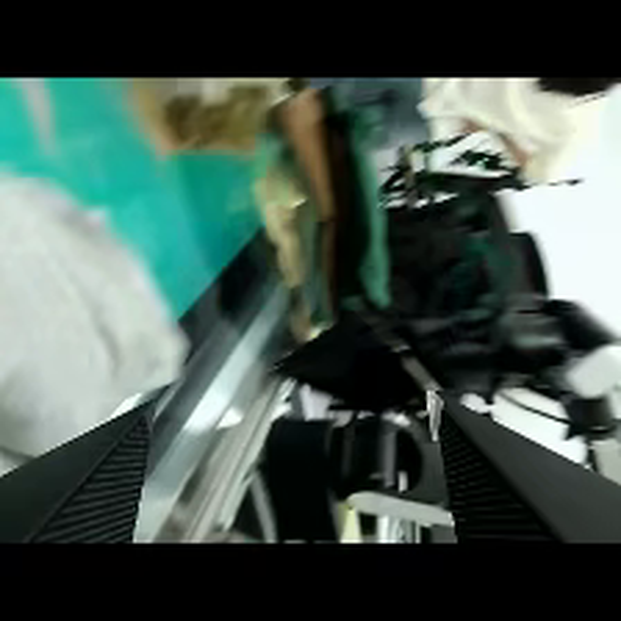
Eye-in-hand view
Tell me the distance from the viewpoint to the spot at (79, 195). 18.3 in.
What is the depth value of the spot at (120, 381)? 18.6 in.
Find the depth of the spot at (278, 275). 35.1 in.
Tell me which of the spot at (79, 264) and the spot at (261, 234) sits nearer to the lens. The spot at (79, 264).
